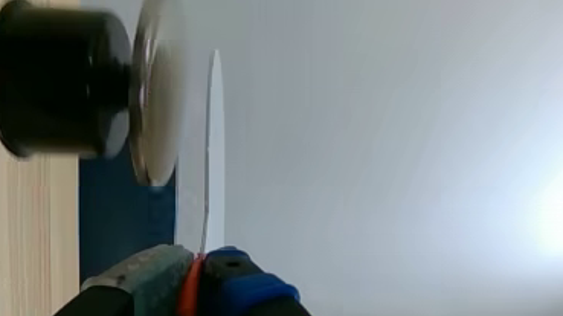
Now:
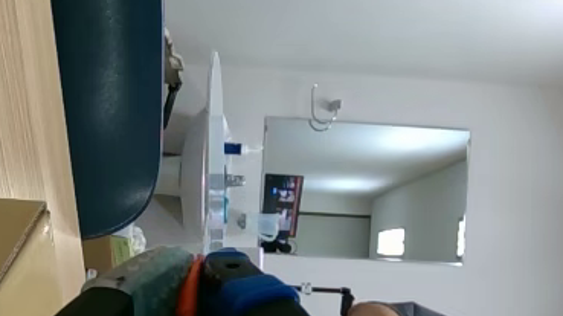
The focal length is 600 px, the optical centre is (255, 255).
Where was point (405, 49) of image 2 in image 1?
[396, 300]
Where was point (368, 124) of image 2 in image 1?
out of view
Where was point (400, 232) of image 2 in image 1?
out of view
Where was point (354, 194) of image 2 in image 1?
out of view
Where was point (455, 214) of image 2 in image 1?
out of view
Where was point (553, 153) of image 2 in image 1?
out of view
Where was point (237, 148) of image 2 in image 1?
out of view
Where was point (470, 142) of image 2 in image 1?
out of view
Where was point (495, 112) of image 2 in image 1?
out of view
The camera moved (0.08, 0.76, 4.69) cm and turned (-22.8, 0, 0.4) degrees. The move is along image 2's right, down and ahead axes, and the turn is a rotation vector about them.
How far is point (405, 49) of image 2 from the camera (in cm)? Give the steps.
In image 1: (396, 300)
Lens distortion: small
Corrected for the turn = (396, 300) rotated by (22.8, 0, -0.4) degrees = (403, 53)
Shift in y = 53 − 49 = 4 px, too small to triangulate
Estimated depth ≈ 227.8 cm
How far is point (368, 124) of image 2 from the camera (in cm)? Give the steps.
In image 1: out of view, so can't triangulate
Estimated depth ≈ 254.6 cm
